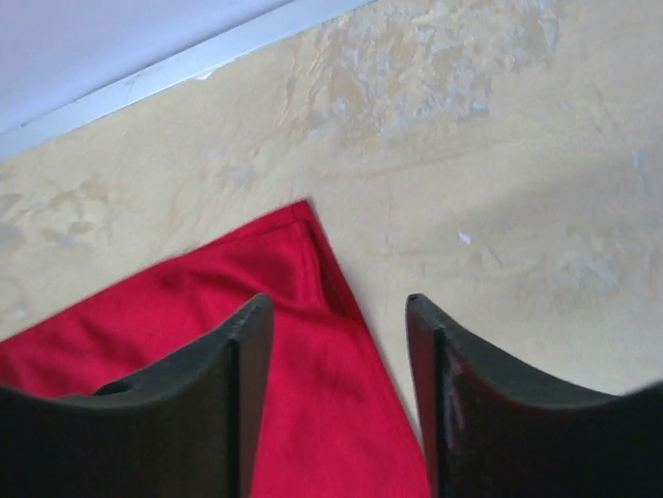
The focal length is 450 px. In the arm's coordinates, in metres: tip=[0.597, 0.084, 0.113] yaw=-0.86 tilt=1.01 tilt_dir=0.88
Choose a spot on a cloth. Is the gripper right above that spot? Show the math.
Cloth: pixel (340, 450)
Going straight down, the gripper lands at: (389, 300)
Gap right in the image ≈ -0.029 m
Gap up in the image ≈ -0.082 m
Image right, in the arm's axes = (cos(yaw), sin(yaw)) = (cos(-0.86), sin(-0.86)) = (0.652, -0.758)
Image up, in the arm's axes = (-sin(yaw), cos(yaw)) = (0.758, 0.652)
Move = gap right * image right + gap up * image up = -0.029 * (0.652, -0.758) + (-0.082) * (0.758, 0.652) = (-0.081, -0.031) m
New position = tip + move = (0.597, 0.084) + (-0.081, -0.031) = (0.516, 0.053) m
Length of the move = sqrt((-0.081)^2 + (-0.031)^2) = 0.087 m
Lined up (within 0.02 m)? 0.087 >= 0.02, so no
